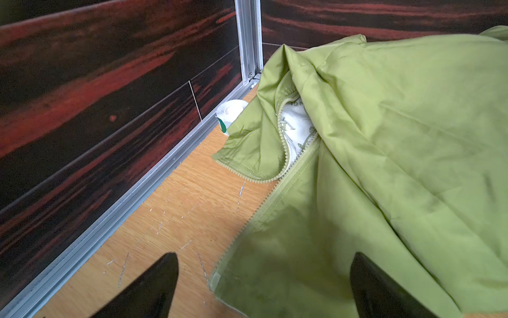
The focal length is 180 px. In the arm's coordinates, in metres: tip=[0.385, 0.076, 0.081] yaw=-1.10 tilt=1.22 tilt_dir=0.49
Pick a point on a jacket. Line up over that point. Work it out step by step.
Jacket: at (385, 164)
Where the gripper would land: (264, 294)
Error right in the image ≈ 0.102 m
Error up in the image ≈ 0.070 m
Image right, in the arm's axes = (cos(yaw), sin(yaw)) = (cos(-1.10), sin(-1.10)) = (0.454, -0.891)
Image up, in the arm's axes = (-sin(yaw), cos(yaw)) = (0.891, 0.454)
Move = error right * image right + error up * image up = 0.102 * (0.454, -0.891) + 0.070 * (0.891, 0.454) = (0.109, -0.059) m
Goal = tip + move = (0.385, 0.076) + (0.109, -0.059) = (0.494, 0.017) m
Distance to move = sqrt(0.109^2 + (-0.059)^2) = 0.124 m
Lined up before the move (within 0.02 m)? 0.124 >= 0.02, so no
